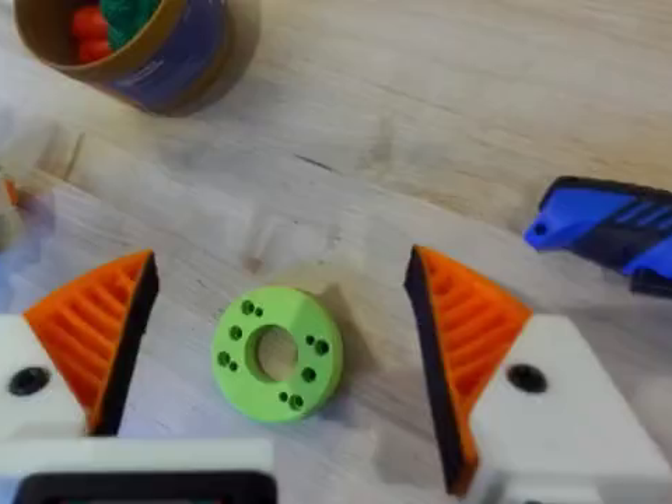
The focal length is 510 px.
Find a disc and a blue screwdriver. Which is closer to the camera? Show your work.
Disc: at (276, 354), depth ≈ 35.1 cm
Blue screwdriver: at (626, 234), depth ≈ 25.4 cm
Depths: 25.4 < 35.1
Closer to the camera: blue screwdriver
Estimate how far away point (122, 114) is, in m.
0.446
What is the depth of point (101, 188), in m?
0.439
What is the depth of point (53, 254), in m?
0.444
